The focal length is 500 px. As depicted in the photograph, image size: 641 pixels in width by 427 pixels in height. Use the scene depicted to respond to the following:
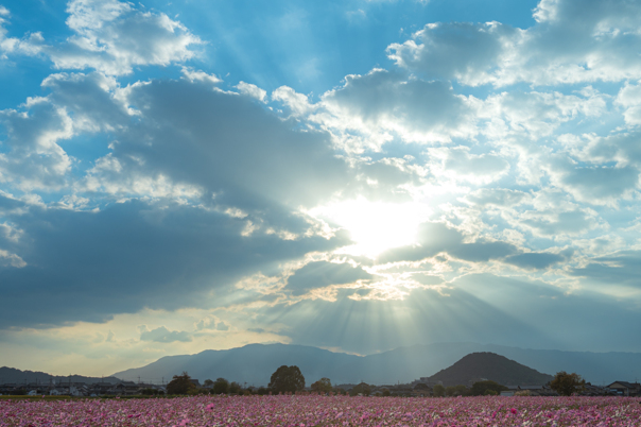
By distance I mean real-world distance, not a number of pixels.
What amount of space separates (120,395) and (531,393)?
130ft

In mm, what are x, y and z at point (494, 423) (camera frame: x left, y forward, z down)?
(-4852, 13123, 5893)

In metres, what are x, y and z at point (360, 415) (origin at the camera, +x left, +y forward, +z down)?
(-1.42, 16.45, 6.91)

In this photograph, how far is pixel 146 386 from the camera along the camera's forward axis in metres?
60.6

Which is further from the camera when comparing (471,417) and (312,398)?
(312,398)

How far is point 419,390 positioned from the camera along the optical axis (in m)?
54.8

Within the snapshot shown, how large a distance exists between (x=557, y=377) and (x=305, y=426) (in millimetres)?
35846

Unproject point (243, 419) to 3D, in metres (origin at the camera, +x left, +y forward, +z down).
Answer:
(2.40, 16.43, 6.82)

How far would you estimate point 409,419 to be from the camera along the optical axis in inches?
583

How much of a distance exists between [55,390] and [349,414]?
45.6 meters

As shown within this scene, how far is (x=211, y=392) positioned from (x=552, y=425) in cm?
3861

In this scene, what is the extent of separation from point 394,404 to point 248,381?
3873cm

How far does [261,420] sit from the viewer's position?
16376 mm

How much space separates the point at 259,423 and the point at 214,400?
12928 mm

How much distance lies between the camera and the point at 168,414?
59.8 feet

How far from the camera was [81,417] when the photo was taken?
17.2 metres

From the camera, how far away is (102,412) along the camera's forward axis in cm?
1922

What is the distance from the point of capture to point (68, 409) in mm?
21404

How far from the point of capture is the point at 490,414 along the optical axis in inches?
622
